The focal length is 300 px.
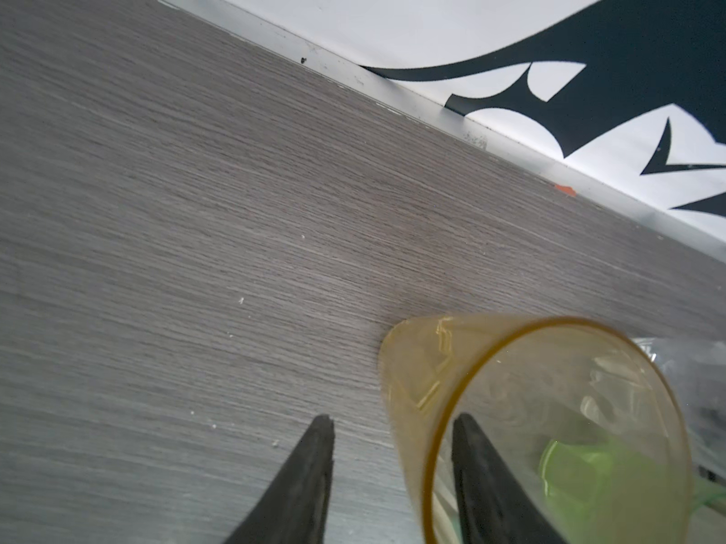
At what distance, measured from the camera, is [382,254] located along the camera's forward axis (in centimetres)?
22.2

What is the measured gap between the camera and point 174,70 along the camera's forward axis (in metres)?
0.213

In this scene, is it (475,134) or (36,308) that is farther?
(475,134)

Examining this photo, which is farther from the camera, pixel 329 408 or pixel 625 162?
pixel 625 162

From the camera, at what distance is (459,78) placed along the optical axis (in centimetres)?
22.3

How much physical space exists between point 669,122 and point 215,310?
0.335 metres

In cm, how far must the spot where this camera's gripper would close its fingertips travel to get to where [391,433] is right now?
12.4

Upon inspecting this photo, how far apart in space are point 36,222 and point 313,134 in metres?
0.171

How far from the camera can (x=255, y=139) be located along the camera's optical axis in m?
0.217

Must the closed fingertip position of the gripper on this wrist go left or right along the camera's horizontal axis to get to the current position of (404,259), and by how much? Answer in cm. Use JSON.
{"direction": "right", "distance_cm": 2.4}

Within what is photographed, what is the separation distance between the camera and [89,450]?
19.4 centimetres

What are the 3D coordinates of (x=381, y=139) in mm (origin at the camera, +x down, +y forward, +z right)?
(-95, 228, 16)

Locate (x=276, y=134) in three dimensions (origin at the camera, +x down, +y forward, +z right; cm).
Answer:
(-9.2, 21.9, -6.0)

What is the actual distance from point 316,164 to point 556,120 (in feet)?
0.627

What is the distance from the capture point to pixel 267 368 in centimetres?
20.7

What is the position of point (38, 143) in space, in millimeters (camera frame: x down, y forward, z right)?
(-73, 201, -194)

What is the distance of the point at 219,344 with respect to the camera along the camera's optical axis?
205 mm

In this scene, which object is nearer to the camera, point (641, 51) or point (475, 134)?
point (641, 51)

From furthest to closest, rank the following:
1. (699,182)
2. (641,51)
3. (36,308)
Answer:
1. (699,182)
2. (36,308)
3. (641,51)

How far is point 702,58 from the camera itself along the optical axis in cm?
15.3

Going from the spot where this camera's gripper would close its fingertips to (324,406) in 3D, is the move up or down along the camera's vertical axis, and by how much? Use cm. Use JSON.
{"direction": "down", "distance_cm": 3.7}

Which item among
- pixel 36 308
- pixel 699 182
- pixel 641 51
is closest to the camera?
pixel 641 51

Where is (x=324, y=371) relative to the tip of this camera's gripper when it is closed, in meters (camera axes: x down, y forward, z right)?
(0.015, 0.116, -0.033)

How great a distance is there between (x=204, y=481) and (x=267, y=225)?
0.500 ft

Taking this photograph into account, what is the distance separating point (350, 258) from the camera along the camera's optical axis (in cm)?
21.9

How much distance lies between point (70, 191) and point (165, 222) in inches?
2.14

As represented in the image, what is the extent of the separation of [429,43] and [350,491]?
293 millimetres
